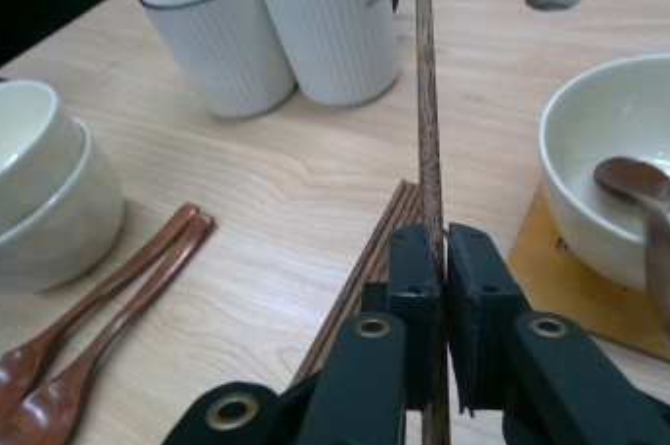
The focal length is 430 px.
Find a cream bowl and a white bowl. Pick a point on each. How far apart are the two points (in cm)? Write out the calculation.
Cream bowl: at (45, 141), depth ≈ 21.8 cm
White bowl: at (59, 241), depth ≈ 23.5 cm
Gap in the image plane ≈ 5.2 cm
Depth gap = 23.5 − 21.8 = 1.7 cm
Distance = √(gap in the image plane² + depth gap²) = √(5.2² + 1.7²) = 5.5 cm
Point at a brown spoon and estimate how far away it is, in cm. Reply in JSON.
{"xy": [16, 367], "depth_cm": 22.6}
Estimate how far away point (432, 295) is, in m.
0.075
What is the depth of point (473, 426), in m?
0.186
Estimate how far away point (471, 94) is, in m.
0.321
